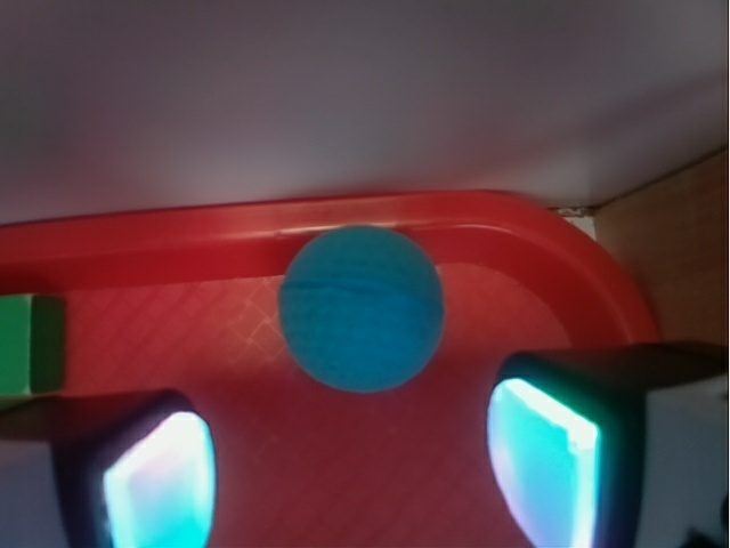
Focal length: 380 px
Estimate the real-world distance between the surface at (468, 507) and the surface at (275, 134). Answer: Looks like 115 mm.
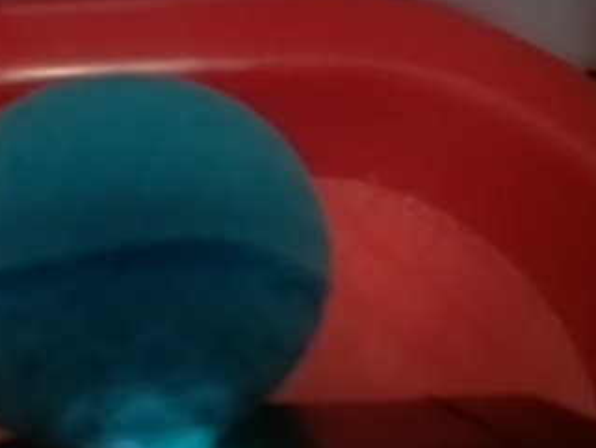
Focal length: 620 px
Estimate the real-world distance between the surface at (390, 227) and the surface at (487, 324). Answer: Looks like 19 mm.
